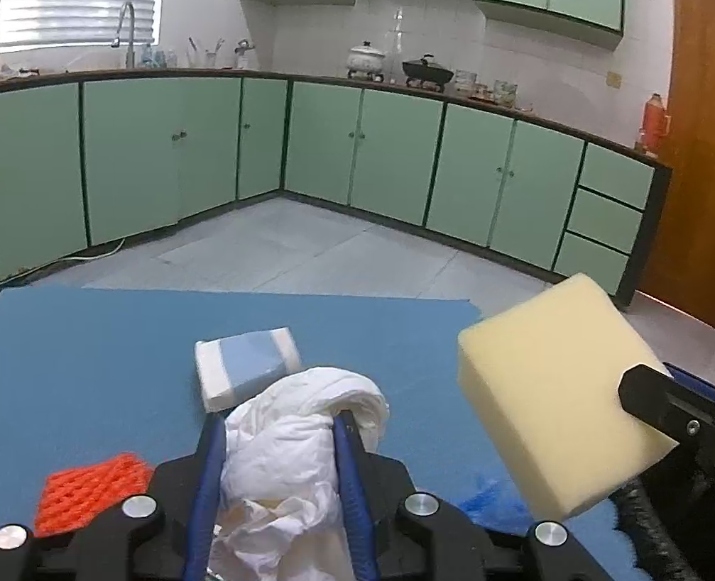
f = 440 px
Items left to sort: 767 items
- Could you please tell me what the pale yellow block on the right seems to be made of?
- Sponge or foam
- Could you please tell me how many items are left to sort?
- 767 items
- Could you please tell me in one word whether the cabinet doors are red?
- No
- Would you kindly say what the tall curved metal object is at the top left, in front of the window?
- A faucet
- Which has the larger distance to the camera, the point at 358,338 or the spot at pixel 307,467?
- Probably the point at 358,338.
